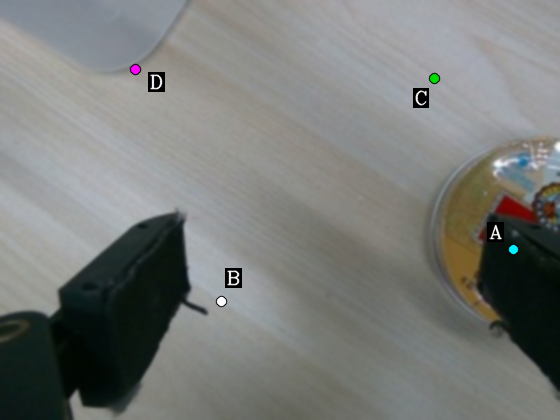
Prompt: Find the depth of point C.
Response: Approx. 15.5 cm.

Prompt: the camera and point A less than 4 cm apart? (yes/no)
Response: No.

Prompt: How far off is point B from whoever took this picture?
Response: Approx. 16.2 cm.

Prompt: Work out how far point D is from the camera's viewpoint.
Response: Approx. 16.9 cm.

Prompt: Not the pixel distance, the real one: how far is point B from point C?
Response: Approx. 13.0 cm.

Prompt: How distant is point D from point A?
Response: Approx. 16.0 cm.

